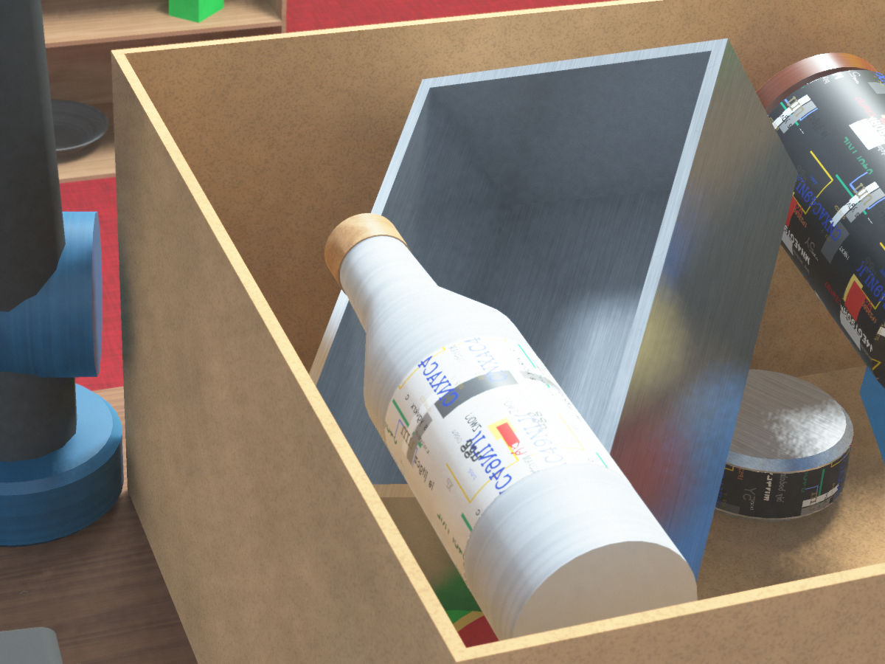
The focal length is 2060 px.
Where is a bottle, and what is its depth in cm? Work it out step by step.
Location: (498, 451)
Opposite edges: (411, 489), (557, 384)
Apparent size = √((557 - 411)² + (489 - 384)²) = 180 px
True size ≈ 5.8 cm
Distance = focal length × true size / apparent size = 2060 × 5.8 / 180 = 66.4 cm
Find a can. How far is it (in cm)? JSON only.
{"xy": [785, 451], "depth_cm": 94.2}
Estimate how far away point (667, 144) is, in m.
0.842
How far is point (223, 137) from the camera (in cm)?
87.7
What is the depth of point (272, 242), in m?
0.912
